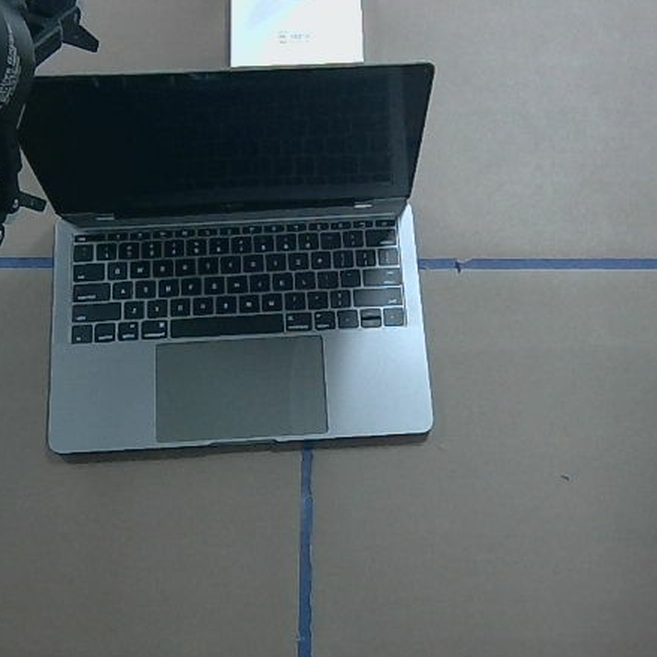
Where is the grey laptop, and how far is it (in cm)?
(229, 253), 89.3 cm
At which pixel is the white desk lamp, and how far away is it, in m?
(298, 9), 0.968 m
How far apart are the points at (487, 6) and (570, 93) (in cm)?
11.9
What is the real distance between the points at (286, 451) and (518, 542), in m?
0.195
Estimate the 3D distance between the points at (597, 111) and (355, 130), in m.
0.224
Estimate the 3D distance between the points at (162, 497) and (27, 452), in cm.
11.5
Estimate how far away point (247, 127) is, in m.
0.926
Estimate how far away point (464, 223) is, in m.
0.914
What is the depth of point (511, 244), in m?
0.903
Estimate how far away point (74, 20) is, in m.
0.534
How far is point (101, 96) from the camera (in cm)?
93.3
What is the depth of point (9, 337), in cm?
87.0
